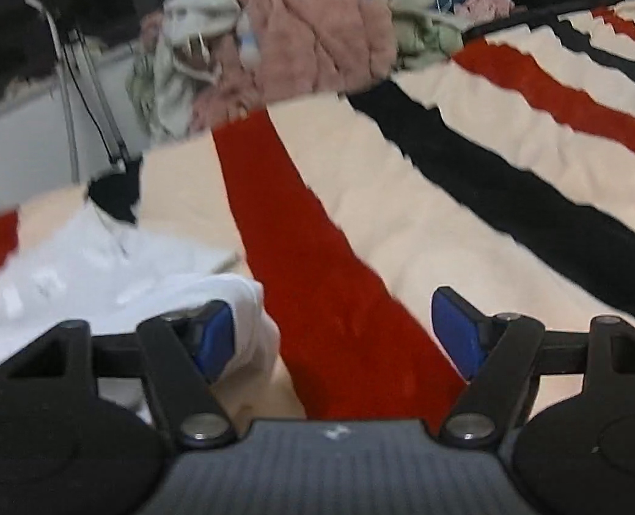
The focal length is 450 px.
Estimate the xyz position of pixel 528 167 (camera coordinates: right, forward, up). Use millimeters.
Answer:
(209, 409, 84)

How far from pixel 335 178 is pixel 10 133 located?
5.760ft

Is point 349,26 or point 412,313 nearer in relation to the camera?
point 412,313

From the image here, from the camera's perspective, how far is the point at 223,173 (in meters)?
0.57

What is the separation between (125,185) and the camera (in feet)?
1.94

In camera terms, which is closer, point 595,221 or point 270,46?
point 595,221

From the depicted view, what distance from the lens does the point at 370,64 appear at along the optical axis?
118.2cm

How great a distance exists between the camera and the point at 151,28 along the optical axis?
1.25m

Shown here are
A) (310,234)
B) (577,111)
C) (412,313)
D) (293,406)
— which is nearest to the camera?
(293,406)

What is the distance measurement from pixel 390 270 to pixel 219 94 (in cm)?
105.4

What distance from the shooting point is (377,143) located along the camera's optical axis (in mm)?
529

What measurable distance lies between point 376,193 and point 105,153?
4.539ft

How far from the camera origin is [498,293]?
0.28m

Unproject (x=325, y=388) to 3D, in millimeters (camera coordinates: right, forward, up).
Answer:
(4, 248, -74)

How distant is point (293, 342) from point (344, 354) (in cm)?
3.6

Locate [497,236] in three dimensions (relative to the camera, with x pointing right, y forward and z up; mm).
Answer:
(141, 338, 14)

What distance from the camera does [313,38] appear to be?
109.7 cm

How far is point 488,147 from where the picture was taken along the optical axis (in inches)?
18.30

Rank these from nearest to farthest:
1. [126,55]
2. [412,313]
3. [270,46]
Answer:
[412,313] < [270,46] < [126,55]

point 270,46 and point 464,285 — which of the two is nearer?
point 464,285

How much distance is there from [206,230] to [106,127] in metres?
1.23

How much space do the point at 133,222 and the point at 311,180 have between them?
0.22 m

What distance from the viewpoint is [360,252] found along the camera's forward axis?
36.4 cm
